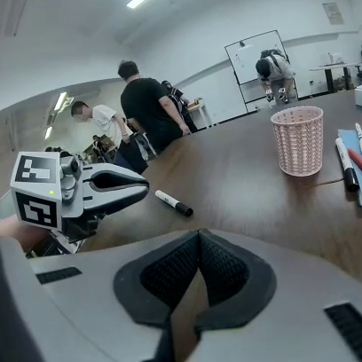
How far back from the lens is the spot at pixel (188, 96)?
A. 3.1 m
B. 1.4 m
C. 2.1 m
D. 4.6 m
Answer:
A
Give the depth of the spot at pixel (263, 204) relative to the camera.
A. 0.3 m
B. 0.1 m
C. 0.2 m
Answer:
C
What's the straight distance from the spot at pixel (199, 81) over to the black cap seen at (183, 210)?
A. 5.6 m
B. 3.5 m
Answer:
B
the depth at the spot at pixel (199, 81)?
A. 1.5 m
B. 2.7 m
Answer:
B
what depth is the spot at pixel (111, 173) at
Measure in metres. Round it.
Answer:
0.2 m.
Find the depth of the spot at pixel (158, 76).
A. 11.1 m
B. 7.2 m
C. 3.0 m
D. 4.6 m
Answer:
C
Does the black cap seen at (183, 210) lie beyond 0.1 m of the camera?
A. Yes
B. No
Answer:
A
